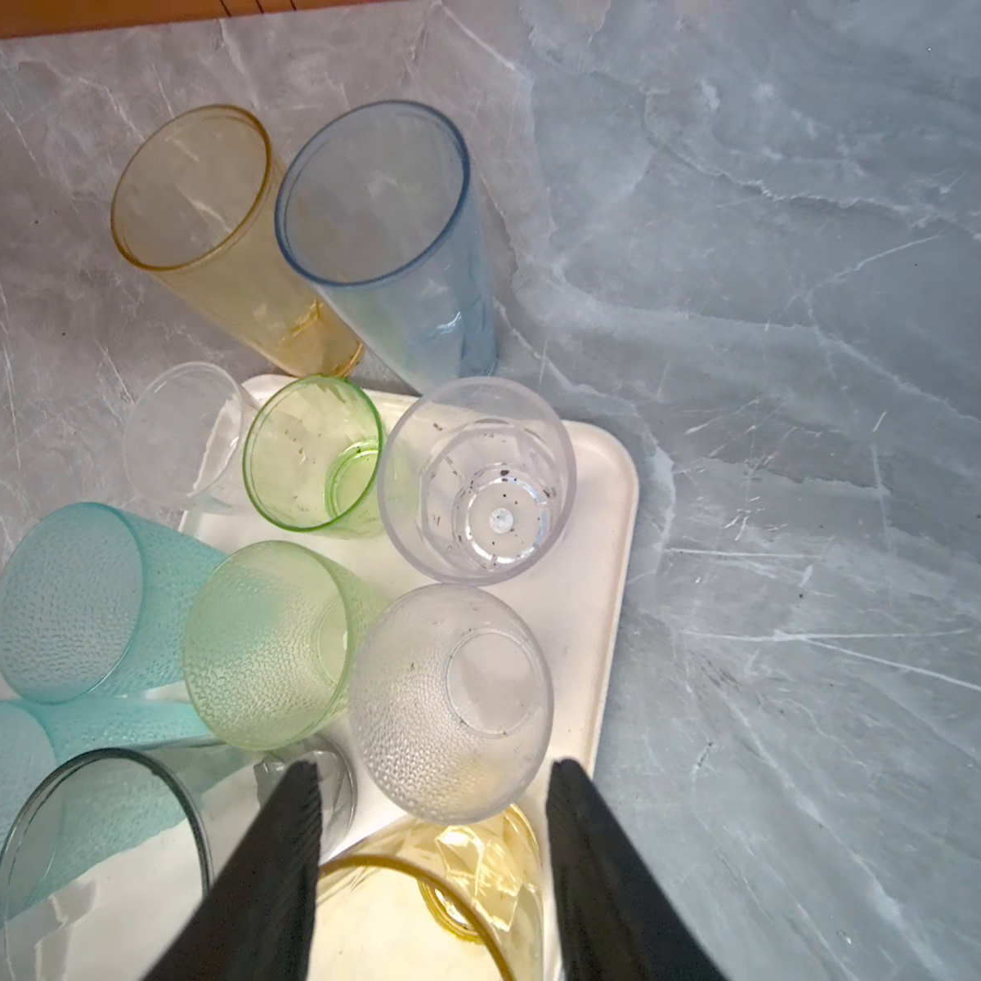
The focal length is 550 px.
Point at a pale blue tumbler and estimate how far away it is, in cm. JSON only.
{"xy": [104, 577], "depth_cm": 23.2}
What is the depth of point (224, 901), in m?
0.07
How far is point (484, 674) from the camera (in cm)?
20.1
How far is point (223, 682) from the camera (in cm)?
22.3
